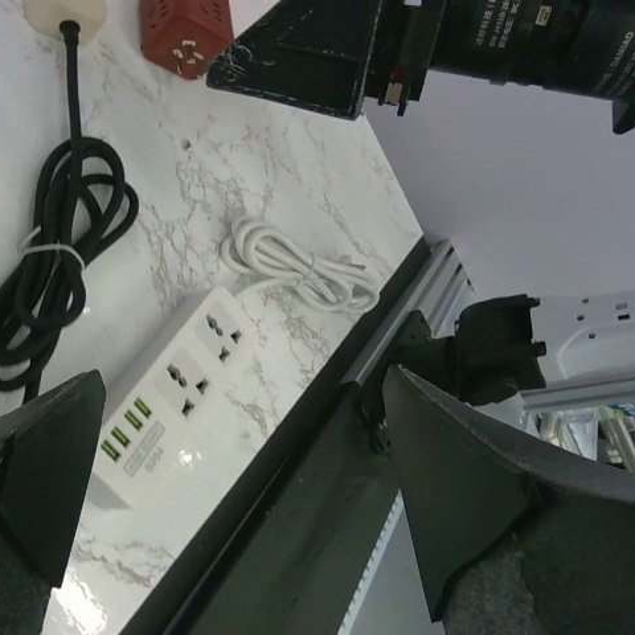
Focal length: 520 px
Relative to where the hand is now, is the brighter red socket block left or right?
Answer: Left, I think.
how far sideways is the white power strip socket from the tool tip
Answer: 5.0 cm left, approximately.
Estimate the distance between the fingertips and the white plug @ 94,19.
Answer: Around 31.4 cm, I'd say.
what's the forward distance to the white power strip socket from the fingertips along the gripper's axis
Answer: 7.6 cm forward.
Report the distance the brighter red socket block lies ahead of the fingertips along the gripper's heading.
Answer: Around 33.7 cm to go.
